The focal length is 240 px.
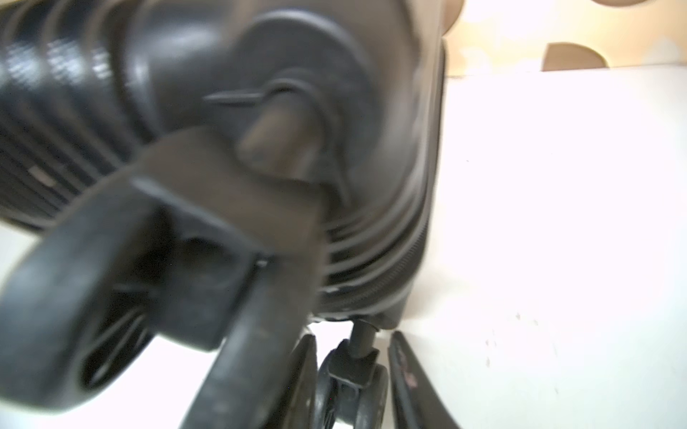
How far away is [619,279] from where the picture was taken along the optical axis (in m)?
0.20

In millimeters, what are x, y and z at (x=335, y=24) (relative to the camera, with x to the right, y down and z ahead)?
(-2, -38, 52)

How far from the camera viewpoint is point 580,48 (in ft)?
1.30

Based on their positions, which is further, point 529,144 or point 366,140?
point 529,144

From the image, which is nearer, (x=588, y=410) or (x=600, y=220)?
(x=588, y=410)

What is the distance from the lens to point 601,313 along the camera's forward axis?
0.632 feet

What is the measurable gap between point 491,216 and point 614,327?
0.12 meters

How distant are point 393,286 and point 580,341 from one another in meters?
0.18

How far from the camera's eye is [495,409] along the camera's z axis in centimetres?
17.1

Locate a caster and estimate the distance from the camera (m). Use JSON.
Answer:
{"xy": [349, 374], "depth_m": 0.152}

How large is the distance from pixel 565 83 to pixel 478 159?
0.743ft

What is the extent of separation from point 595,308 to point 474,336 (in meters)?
0.10

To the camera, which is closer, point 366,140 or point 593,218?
point 366,140

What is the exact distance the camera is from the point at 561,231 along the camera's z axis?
238 mm

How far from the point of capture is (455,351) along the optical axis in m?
0.20

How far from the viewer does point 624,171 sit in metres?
0.27

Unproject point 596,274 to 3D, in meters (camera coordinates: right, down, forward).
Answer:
(0.219, 0.052, 0.210)

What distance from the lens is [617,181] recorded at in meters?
0.26
